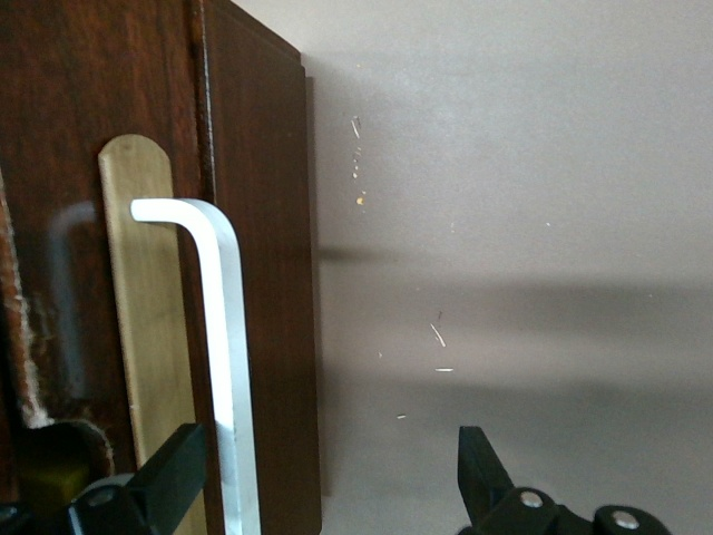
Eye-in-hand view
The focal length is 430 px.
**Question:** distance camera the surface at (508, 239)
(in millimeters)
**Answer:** 259 millimeters, roughly.

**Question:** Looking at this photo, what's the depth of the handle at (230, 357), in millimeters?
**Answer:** 142 millimeters from the camera.

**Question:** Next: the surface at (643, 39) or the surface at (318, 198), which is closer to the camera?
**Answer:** The surface at (643, 39) is in front.

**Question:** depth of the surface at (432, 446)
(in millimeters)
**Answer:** 298 millimeters, roughly.

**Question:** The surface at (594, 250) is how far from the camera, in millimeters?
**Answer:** Maybe 246 millimeters.

